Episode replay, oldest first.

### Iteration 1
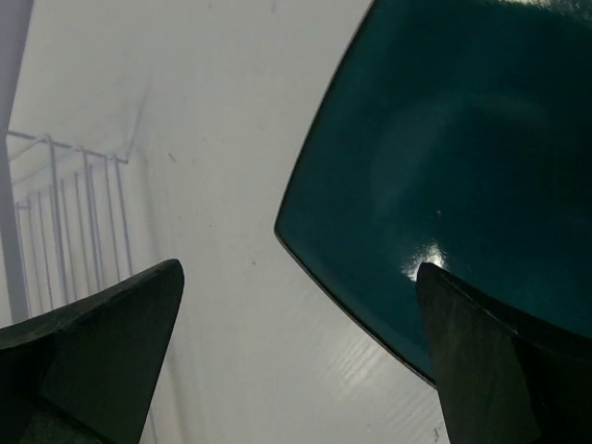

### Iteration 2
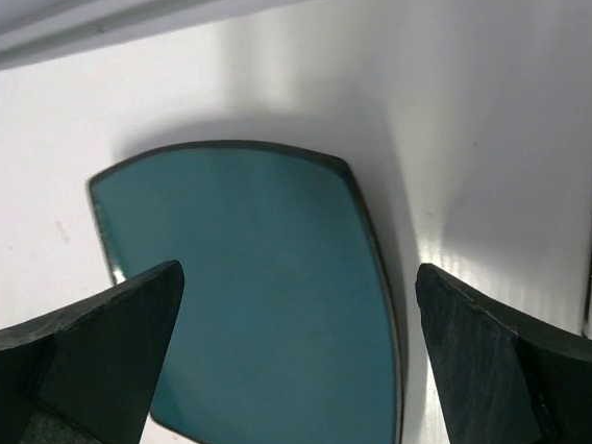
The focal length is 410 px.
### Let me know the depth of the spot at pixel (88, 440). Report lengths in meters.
0.091

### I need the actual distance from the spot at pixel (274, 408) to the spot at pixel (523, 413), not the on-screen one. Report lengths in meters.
0.175

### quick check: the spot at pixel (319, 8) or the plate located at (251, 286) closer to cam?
spot at pixel (319, 8)

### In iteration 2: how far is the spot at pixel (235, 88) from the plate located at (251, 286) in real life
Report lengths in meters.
0.095

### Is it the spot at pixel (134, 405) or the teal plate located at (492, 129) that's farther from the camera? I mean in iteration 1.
teal plate located at (492, 129)

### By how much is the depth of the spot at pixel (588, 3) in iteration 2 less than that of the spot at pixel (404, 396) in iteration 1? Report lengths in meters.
0.107

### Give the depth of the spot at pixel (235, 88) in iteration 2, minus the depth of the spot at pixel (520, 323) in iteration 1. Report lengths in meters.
0.100

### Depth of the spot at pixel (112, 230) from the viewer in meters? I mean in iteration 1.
0.389

